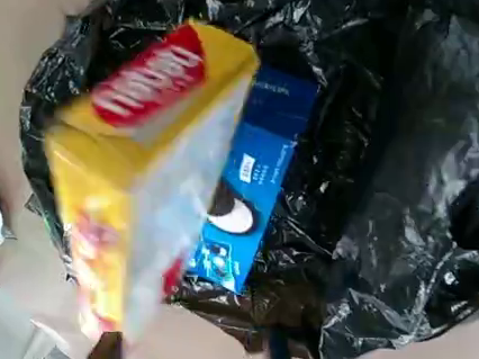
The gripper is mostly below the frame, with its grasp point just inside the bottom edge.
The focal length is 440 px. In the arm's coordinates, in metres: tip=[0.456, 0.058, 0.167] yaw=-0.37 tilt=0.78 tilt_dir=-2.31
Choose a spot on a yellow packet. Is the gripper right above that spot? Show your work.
Yellow packet: pixel (138, 160)
Where the gripper would land: (279, 149)
Offset right in the image: about -0.027 m
Offset up in the image: about 0.060 m, after correcting for the viewing angle (in raw pixels, the point is below the landing spot)
Image right, in the arm's axes = (cos(yaw), sin(yaw)) = (cos(-0.37), sin(-0.37)) = (0.932, -0.362)
Image up, in the arm's axes = (-sin(yaw), cos(yaw)) = (0.362, 0.932)
Move = offset right * image right + offset up * image up = -0.027 * (0.932, -0.362) + 0.060 * (0.362, 0.932) = (-0.003, 0.066) m
Target = tip + move = (0.456, 0.058) + (-0.003, 0.066) = (0.453, 0.124) m
Length of the move = sqrt((-0.003)^2 + 0.066^2) = 0.066 m
Lined up (within 0.02 m)? 0.066 >= 0.02, so no
